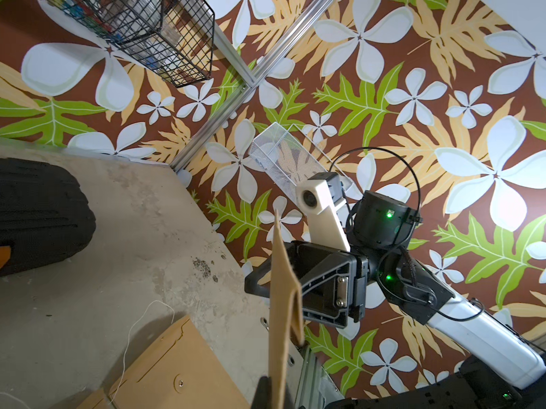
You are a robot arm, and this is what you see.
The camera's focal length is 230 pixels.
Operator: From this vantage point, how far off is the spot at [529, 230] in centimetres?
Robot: 54.5
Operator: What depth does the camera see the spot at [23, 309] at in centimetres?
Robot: 27.8
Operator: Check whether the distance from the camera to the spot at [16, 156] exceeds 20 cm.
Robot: Yep
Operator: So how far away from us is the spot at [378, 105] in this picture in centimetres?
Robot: 63.2
